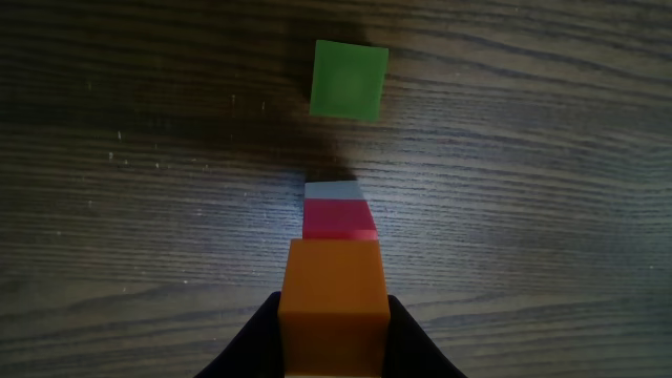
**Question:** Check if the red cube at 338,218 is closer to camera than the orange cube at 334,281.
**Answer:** No

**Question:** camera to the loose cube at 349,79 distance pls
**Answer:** It's 12.2 centimetres away.

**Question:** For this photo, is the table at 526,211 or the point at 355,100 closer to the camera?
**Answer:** The point at 355,100 is nearer.

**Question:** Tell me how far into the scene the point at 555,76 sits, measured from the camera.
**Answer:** I'd say 15.2 centimetres.

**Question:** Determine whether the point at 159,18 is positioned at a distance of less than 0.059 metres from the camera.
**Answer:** No

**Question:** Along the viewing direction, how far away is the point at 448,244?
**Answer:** The point at 448,244 sits about 18.0 centimetres away.

